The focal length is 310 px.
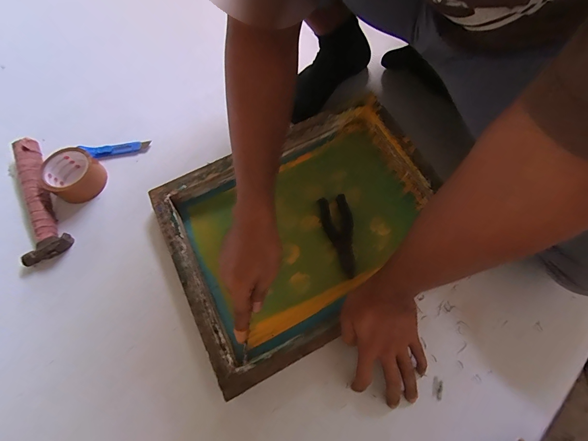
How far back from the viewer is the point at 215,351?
1.438 feet

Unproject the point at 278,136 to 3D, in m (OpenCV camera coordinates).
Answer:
(-0.021, -0.113, 0.412)

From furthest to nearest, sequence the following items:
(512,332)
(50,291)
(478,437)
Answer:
(50,291)
(512,332)
(478,437)

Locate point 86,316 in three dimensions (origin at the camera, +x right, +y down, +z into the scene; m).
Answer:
(-0.339, 0.157, 0.501)

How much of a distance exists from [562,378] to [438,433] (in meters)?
0.204

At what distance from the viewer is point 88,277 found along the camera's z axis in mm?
533

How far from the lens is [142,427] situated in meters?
0.436

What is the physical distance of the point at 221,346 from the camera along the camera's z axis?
1.450 ft

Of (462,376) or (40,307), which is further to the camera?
(40,307)

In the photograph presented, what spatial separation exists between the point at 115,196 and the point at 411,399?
61.0 cm

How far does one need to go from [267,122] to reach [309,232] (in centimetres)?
21.3

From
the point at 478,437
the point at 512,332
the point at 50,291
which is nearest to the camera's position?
the point at 478,437

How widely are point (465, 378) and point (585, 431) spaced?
19.1cm

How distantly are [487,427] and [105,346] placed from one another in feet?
1.881

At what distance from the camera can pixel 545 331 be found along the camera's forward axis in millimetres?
465

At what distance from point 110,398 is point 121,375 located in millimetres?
31

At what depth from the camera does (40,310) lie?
0.504m

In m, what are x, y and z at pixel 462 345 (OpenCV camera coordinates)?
(0.254, 0.188, 0.463)

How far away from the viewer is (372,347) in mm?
424

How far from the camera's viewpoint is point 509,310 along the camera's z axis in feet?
1.569

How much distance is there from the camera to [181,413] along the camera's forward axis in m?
0.450

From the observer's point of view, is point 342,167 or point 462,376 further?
point 342,167

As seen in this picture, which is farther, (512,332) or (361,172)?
(361,172)
